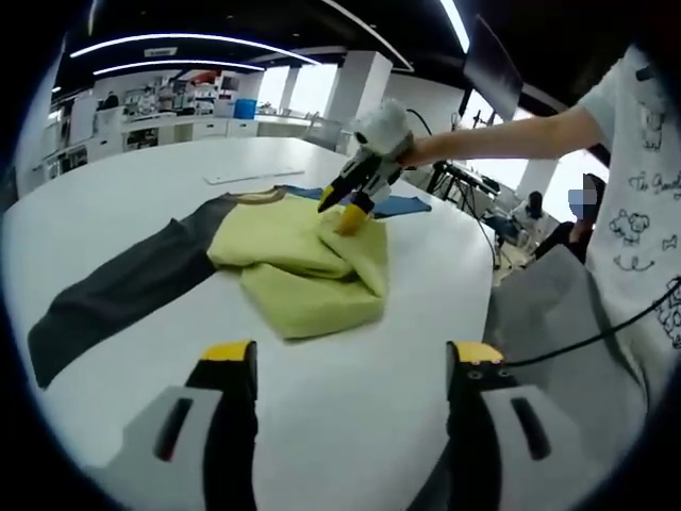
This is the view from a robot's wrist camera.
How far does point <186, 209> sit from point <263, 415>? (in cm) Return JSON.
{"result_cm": 35.6}
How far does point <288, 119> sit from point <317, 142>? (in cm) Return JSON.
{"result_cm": 85.8}
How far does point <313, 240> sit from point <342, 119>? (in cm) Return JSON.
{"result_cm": 466.7}
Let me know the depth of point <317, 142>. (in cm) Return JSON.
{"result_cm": 279.7}
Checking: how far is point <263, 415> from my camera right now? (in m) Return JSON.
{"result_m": 0.127}
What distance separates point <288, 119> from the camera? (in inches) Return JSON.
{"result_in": 121.1}
